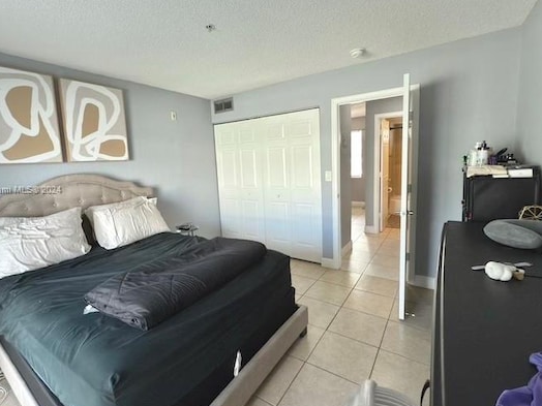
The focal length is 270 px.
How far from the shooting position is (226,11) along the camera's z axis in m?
1.77

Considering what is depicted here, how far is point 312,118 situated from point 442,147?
1412 millimetres

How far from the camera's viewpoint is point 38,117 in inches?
91.2

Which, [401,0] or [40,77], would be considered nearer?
[401,0]

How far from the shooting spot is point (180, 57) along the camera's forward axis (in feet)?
8.01

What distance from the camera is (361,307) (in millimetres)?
2661

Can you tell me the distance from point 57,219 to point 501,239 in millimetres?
3178

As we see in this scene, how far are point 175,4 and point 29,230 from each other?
2.05 metres

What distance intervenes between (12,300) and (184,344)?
1288 millimetres

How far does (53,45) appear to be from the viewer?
2.06m

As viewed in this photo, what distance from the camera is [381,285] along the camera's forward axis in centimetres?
309

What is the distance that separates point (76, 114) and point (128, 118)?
1.91ft

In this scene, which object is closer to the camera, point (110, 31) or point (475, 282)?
point (475, 282)

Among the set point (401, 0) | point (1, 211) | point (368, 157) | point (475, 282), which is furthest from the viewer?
point (368, 157)

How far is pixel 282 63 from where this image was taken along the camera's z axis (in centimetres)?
279

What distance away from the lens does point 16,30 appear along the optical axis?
1797mm

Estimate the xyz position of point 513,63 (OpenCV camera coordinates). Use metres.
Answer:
(2.06, -1.20, 2.35)

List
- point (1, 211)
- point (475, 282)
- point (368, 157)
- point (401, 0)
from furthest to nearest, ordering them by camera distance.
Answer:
point (368, 157) → point (1, 211) → point (401, 0) → point (475, 282)

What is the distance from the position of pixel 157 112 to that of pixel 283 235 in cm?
239

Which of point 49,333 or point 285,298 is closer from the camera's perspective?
point 49,333

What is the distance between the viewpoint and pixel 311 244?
3.69 m

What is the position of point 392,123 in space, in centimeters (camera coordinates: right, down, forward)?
(266, -178, 601)

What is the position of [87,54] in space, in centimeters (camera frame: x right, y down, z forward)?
(-164, -133, 225)
